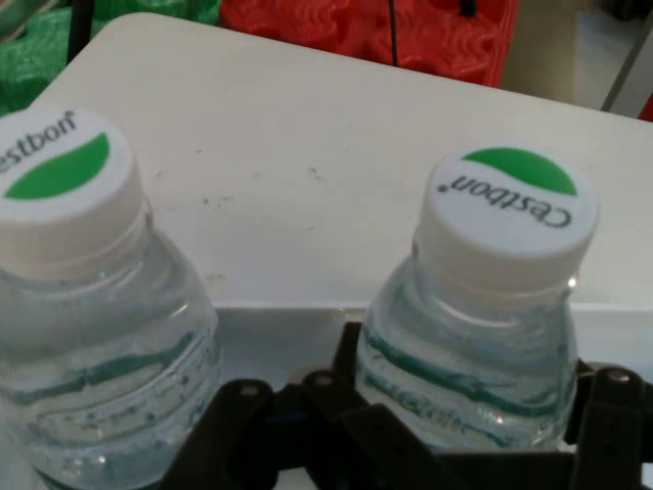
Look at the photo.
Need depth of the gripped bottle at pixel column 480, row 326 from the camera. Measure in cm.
about 13.7 cm
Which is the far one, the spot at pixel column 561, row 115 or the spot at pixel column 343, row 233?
the spot at pixel column 561, row 115
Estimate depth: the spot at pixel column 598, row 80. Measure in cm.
about 143.6 cm
